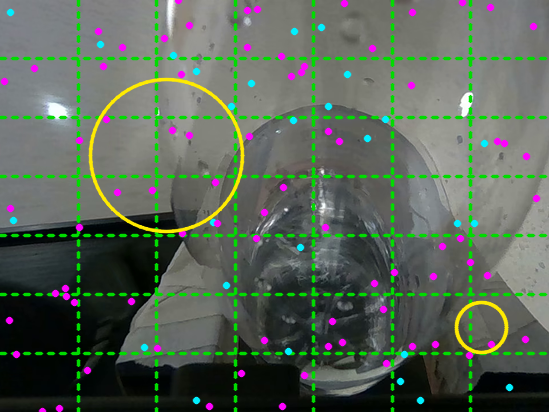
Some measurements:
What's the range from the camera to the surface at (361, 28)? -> It's 251 mm away.
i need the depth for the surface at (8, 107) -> Estimated at 254 mm.
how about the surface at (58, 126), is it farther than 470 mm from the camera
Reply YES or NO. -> NO.
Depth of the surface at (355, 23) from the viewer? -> That's 252 mm.
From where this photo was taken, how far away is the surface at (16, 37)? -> It's 271 mm away.
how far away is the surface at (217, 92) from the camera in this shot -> The camera is 247 mm from the surface at (217, 92).
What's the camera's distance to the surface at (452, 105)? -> Depth: 236 mm.
